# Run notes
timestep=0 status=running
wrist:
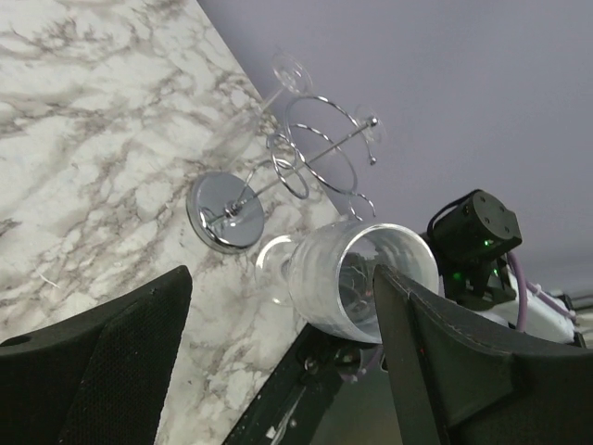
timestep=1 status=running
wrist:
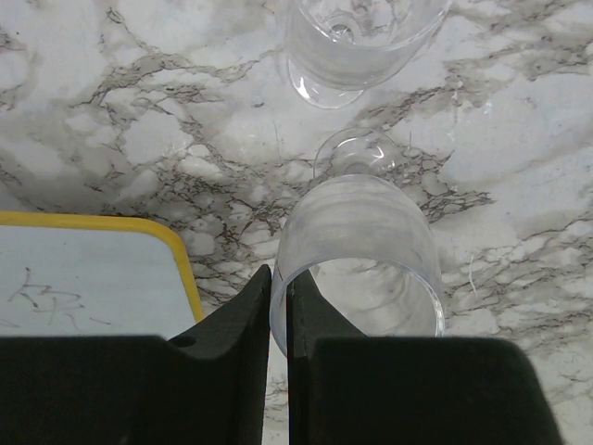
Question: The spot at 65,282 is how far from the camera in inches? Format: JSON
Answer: {"estimate_in": 8.4}

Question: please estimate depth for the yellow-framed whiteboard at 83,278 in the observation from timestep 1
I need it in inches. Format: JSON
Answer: {"estimate_in": 8.3}

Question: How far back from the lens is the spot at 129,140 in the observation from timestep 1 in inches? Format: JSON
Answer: {"estimate_in": 11.9}

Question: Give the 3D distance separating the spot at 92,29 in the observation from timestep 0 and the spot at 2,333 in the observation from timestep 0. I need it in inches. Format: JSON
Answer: {"estimate_in": 18.8}

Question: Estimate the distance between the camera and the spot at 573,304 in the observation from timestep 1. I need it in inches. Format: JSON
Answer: {"estimate_in": 13.1}

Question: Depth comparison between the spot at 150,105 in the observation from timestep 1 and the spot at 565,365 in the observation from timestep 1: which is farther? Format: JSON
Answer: {"estimate": "spot at 565,365 in the observation from timestep 1"}

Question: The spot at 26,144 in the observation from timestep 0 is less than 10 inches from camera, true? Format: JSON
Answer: {"estimate": false}

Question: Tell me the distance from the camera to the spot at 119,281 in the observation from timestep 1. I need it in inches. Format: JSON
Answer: {"estimate_in": 8.3}

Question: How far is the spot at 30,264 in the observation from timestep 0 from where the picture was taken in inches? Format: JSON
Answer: {"estimate_in": 16.1}

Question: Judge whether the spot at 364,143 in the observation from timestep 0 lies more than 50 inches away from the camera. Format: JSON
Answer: {"estimate": false}

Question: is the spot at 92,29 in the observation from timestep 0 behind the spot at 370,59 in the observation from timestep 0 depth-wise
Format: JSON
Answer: {"estimate": false}

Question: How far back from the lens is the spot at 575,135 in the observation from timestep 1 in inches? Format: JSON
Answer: {"estimate_in": 11.7}

